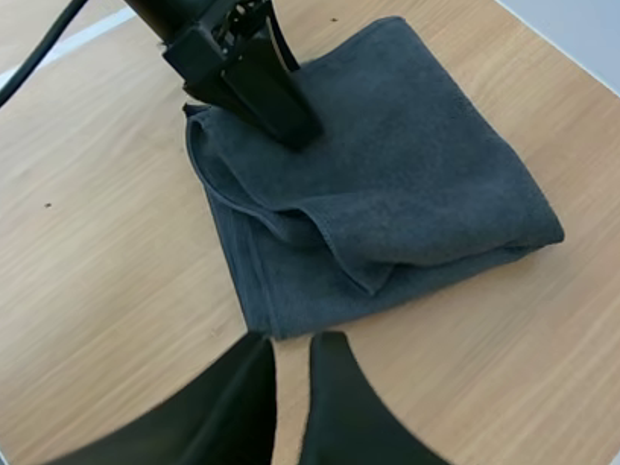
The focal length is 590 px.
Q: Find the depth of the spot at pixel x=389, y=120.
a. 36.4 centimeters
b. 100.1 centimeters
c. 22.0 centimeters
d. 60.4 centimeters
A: a
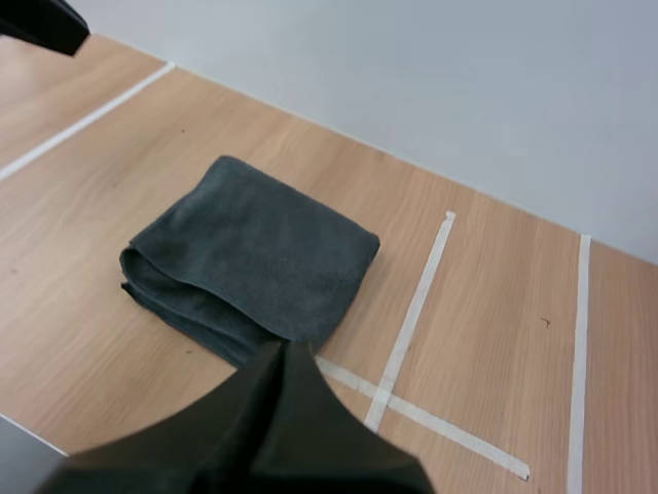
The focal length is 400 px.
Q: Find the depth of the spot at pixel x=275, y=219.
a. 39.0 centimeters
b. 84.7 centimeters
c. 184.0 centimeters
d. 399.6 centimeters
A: a
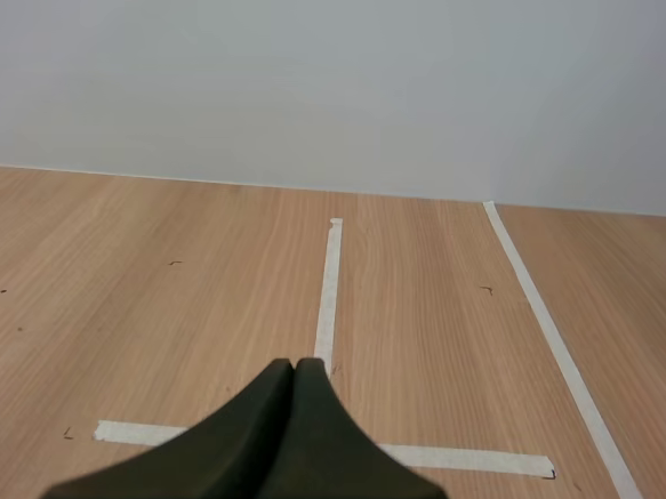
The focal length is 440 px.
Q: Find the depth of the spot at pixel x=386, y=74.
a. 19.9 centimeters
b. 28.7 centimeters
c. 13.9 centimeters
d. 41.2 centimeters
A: d
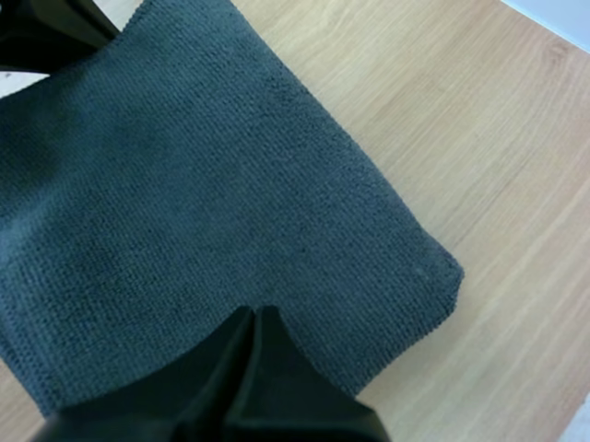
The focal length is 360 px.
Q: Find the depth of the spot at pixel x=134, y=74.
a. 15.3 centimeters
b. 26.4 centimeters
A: a
